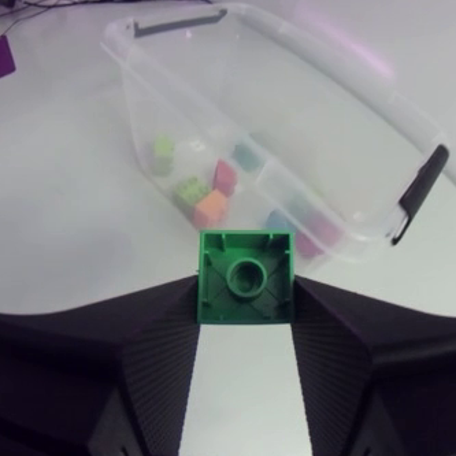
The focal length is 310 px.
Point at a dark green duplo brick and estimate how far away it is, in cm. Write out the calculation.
Pixel: (240, 264)
Opposite edges: (245, 232), (245, 323)
Size in pixels = 323 - 232 = 91 px
Real size: about 3.1 cm
Distance = focal length * real size / size in pixels = 310 * 3.1 / 91 = 10.6 cm
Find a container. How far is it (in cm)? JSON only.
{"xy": [282, 140], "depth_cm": 37.0}
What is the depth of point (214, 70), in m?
0.361
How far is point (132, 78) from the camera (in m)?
0.252
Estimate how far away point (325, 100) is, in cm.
30.8
